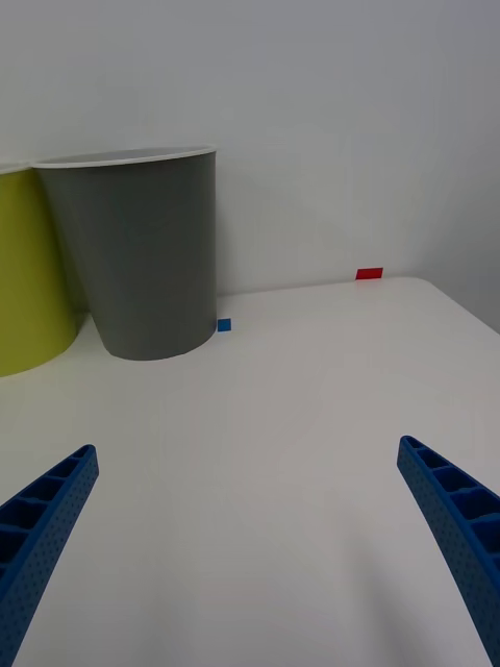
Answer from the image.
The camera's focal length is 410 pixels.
the depth at the gray bin near (141, 255)? -> around 45.2 cm
How much distance separates the camera from pixel (215, 447)? -> around 37.5 cm
how far away is the gray bin near (141, 255) from pixel (159, 503) -> around 26.0 cm
hey which is further back, pixel (159, 503) or pixel (448, 46) -> pixel (448, 46)
Would pixel (59, 320) be farther from the viewpoint than pixel (454, 389)? Write 1 for yes and 0 for no. -> 1
From this vantage point, how far off is pixel (28, 22)? -> around 49.8 cm
